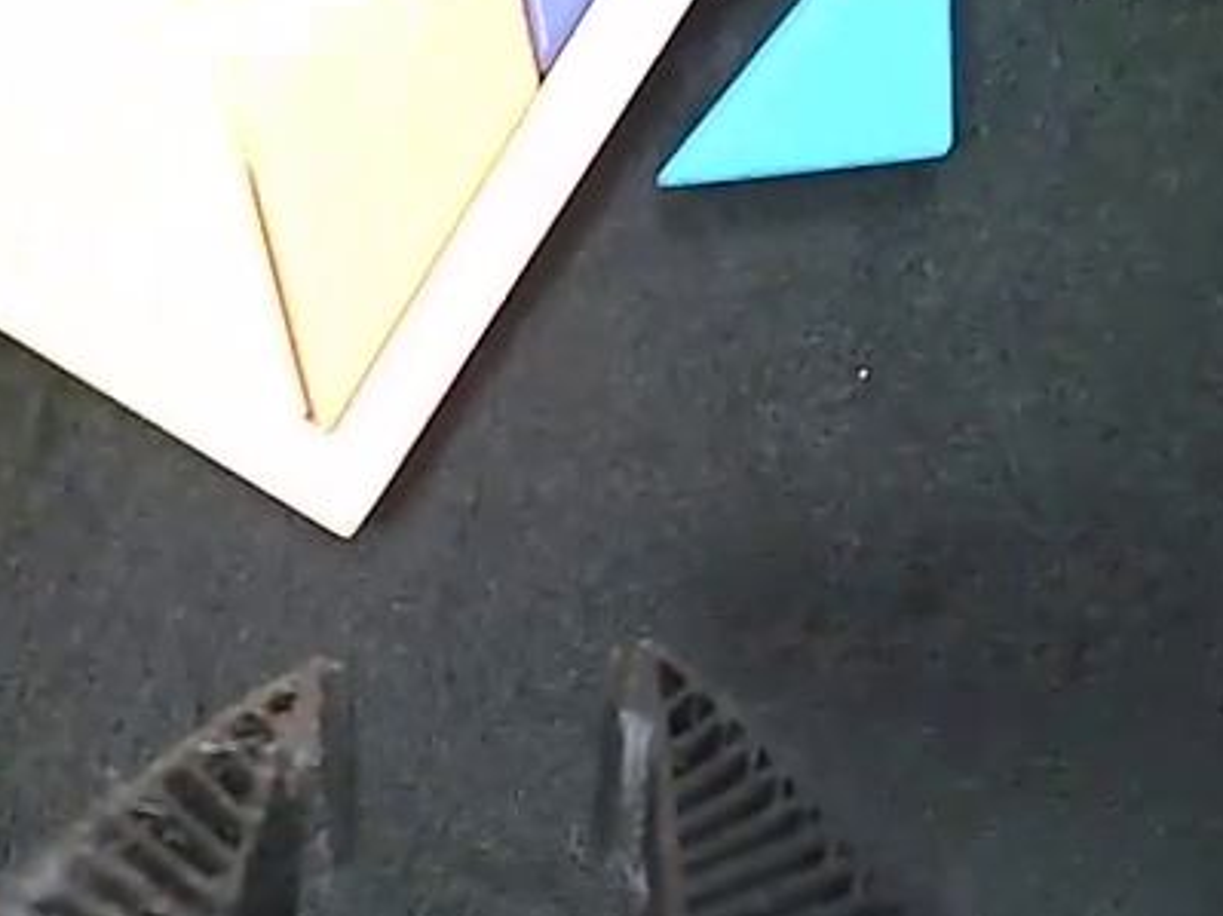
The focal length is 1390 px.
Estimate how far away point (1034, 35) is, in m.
0.171
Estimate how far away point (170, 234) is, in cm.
17.5
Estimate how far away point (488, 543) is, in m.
0.186
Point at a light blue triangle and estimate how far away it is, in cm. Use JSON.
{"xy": [847, 87], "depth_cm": 16.5}
